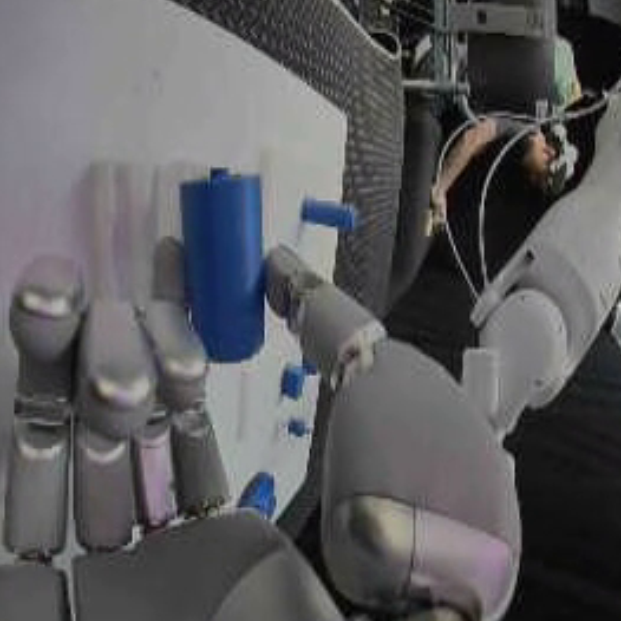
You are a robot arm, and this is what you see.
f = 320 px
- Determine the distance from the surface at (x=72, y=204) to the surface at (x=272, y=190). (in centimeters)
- 13.7 cm
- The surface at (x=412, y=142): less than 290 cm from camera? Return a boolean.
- true
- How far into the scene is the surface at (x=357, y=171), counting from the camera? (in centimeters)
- 38.2 cm
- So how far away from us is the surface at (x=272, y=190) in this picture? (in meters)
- 0.210 m
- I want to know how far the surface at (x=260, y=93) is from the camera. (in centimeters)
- 18.4 cm
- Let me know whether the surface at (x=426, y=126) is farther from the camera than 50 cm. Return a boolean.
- true
